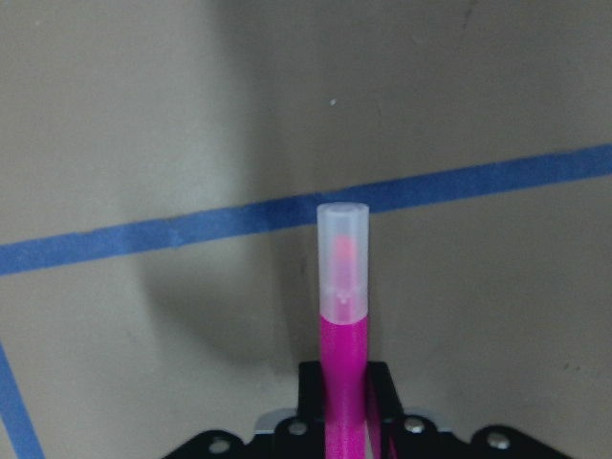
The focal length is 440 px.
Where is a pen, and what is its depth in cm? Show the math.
Location: (340, 220)
Endpoints: (320, 330), (366, 330)
Size in the image = 366 - 320 = 46 px
Actual size ≈ 1.5 cm
Depth = focal length × actual size / size in the image = 440 × 1.5 / 46 = 14.3 cm
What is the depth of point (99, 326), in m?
0.151
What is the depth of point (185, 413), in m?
0.161
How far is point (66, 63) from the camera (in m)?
0.130
